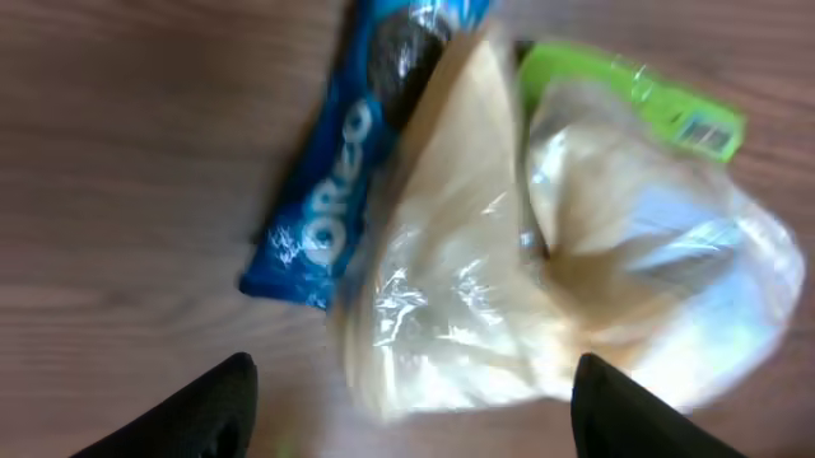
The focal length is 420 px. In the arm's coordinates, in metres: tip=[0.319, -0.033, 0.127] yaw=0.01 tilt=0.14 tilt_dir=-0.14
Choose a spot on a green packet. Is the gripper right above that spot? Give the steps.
Green packet: pixel (692, 121)
Where the gripper would land: (375, 200)
Error right in the picture: about 0.163 m
Error up in the picture: about 0.029 m
Picture right, in the arm's axes = (cos(yaw), sin(yaw)) = (cos(0.01), sin(0.01)) = (1.000, 0.010)
Picture up, in the arm's axes = (-sin(yaw), cos(yaw)) = (-0.010, 1.000)
Move = error right * picture right + error up * picture up = 0.163 * (1.000, 0.010) + 0.029 * (-0.010, 1.000) = (0.163, 0.031) m
Goal = tip + move = (0.319, -0.033) + (0.163, 0.031) = (0.482, -0.002) m
Length of the move = sqrt(0.163^2 + 0.031^2) = 0.166 m
Lined up (within 0.02 m)? 0.166 >= 0.02, so no
